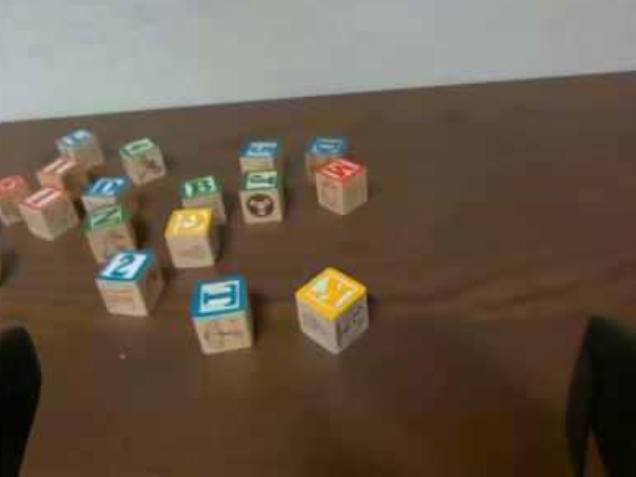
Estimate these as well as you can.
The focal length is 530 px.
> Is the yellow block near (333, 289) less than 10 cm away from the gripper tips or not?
No.
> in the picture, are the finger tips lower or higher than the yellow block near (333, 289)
Lower.
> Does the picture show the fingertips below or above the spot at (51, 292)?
Below.
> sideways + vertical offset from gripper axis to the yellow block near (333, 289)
Right by 1.9 cm, down by 11.0 cm.
